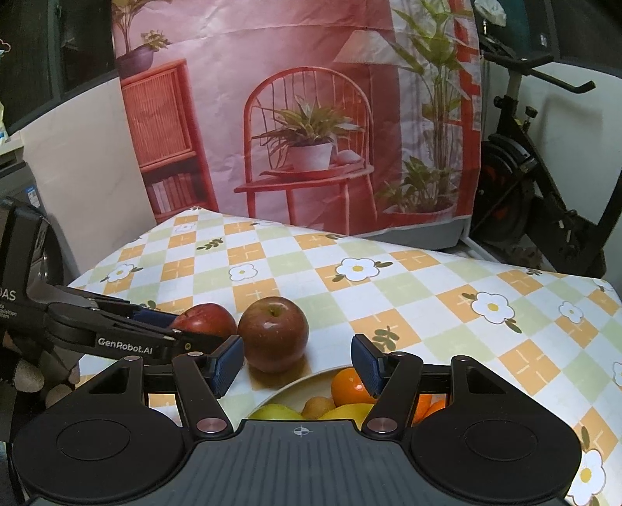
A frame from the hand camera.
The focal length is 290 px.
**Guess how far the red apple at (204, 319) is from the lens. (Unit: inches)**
9.2

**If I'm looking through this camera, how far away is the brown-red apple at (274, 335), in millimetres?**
224

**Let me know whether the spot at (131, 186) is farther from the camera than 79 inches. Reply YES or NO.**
NO

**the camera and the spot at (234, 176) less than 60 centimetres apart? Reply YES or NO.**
NO

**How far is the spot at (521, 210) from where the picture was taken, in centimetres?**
88.6

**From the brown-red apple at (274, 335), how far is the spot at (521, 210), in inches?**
45.8

